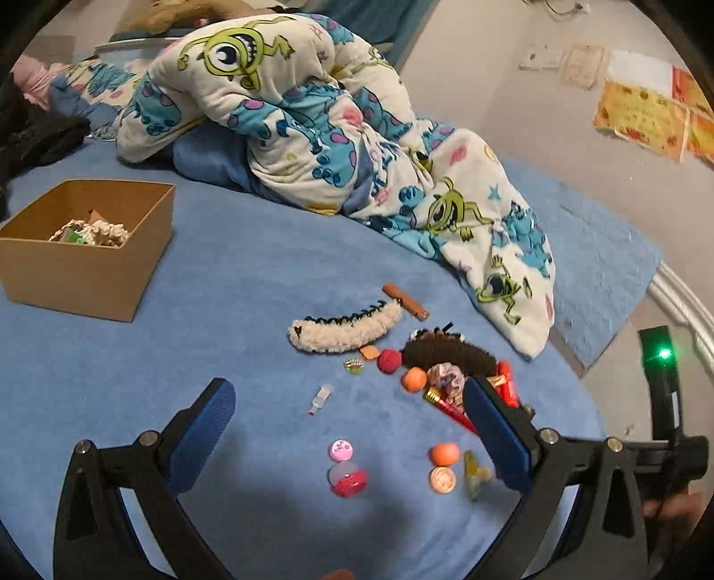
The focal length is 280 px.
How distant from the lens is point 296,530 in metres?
0.125

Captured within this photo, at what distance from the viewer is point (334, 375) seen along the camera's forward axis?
247 mm

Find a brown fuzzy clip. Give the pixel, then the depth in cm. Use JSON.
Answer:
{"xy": [447, 353], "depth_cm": 28.2}

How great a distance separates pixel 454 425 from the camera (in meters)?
0.243

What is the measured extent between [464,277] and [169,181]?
68.8 centimetres

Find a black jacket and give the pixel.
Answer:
(35, 133)

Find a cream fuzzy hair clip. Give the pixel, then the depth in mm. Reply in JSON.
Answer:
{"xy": [346, 331], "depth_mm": 264}

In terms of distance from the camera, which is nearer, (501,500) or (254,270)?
(501,500)

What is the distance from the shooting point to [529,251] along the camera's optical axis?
56.0 centimetres

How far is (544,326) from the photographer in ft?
1.400

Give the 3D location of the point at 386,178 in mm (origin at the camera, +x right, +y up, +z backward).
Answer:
(88, 291, -616)

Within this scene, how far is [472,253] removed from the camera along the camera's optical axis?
580mm

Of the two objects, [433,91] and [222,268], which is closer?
[222,268]

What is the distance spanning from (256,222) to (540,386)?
55.1cm

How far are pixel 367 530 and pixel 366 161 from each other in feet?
2.119

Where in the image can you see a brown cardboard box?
(90,263)

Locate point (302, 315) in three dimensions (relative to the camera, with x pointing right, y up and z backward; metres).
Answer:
(-0.052, -0.019, -0.299)

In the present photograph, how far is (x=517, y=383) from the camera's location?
0.336 metres

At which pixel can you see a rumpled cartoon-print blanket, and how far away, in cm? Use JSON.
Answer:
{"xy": [339, 142], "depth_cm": 54.4}

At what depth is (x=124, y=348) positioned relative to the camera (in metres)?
0.173

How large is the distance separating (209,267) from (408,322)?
271 mm

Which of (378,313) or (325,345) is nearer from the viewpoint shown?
(325,345)
